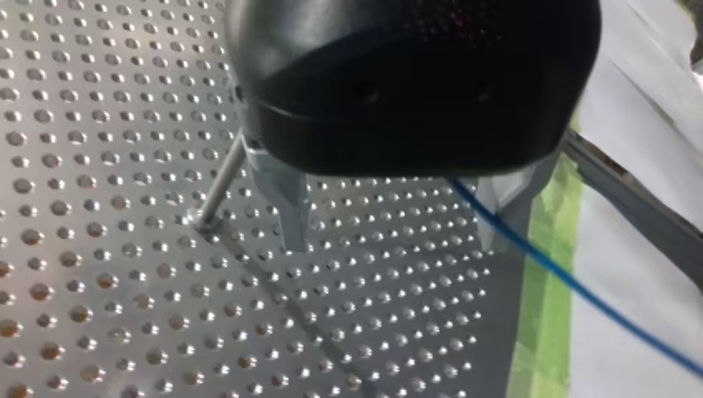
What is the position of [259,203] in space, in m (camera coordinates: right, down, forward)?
(-0.061, -0.007, 0.315)

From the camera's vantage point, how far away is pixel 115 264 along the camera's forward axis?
0.844 ft

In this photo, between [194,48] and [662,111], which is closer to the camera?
[194,48]

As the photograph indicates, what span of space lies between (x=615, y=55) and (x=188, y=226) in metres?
0.668

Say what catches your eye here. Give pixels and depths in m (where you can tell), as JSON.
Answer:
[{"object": "upright post", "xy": [221, 188], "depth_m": 0.262}, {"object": "blue cable", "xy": [564, 277]}]

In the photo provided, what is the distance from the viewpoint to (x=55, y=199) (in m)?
0.258

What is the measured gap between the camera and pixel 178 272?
10.64 inches

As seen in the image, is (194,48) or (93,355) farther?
(194,48)

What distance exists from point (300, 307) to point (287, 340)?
2.1 cm

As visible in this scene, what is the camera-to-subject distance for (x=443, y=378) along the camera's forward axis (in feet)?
1.046

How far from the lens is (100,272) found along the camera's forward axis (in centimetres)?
25.2

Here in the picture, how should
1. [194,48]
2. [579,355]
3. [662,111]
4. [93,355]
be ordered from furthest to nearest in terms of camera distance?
[662,111] → [579,355] → [194,48] → [93,355]

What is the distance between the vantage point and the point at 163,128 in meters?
0.306

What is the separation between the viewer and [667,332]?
459 millimetres

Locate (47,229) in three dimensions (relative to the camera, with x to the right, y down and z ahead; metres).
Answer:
(-0.153, 0.007, 0.249)

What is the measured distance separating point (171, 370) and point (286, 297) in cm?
7.3

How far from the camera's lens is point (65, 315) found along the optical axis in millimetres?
236

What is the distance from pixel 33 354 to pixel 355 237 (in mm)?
188
